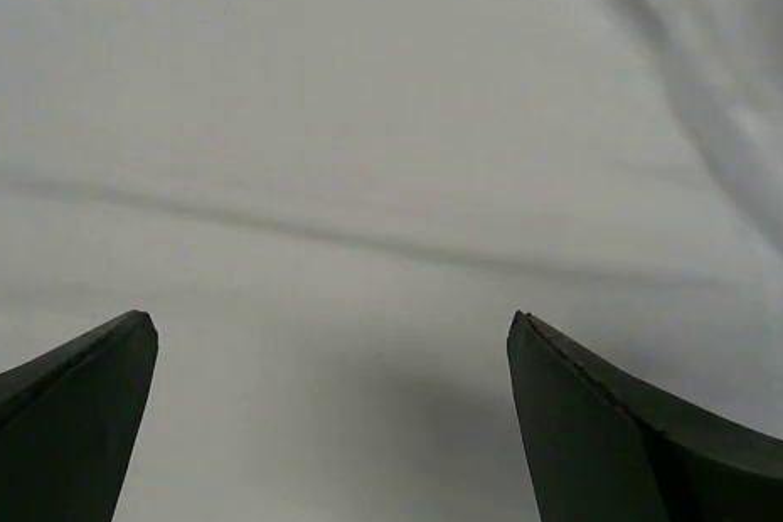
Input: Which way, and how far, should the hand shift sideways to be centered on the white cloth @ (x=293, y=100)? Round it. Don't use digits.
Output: Left by two centimetres
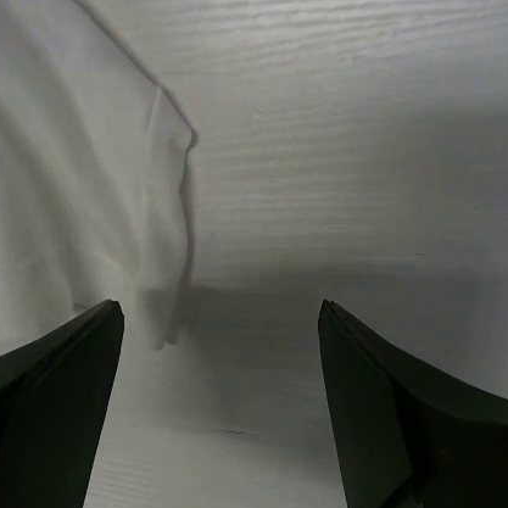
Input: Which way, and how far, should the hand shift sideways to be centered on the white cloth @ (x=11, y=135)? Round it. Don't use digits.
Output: Left by eight centimetres
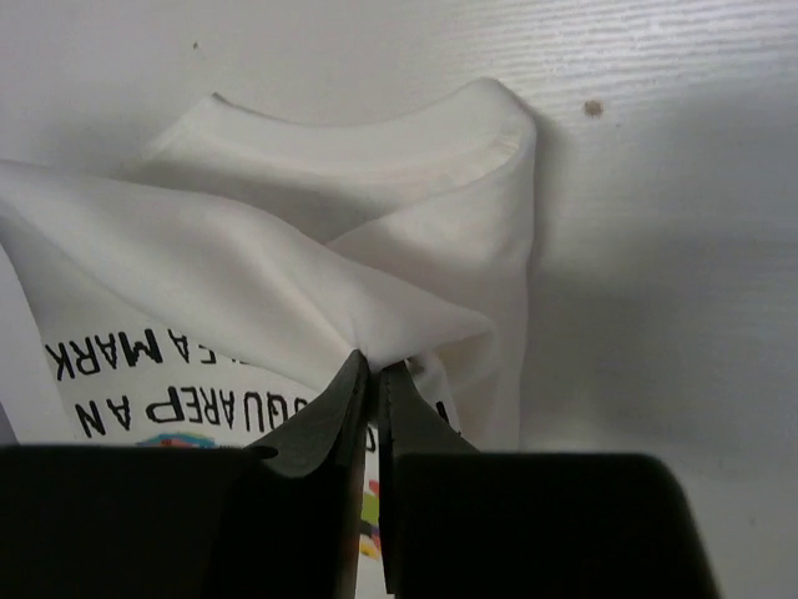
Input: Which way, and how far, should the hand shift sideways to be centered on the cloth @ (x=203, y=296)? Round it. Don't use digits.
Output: Left by seven centimetres
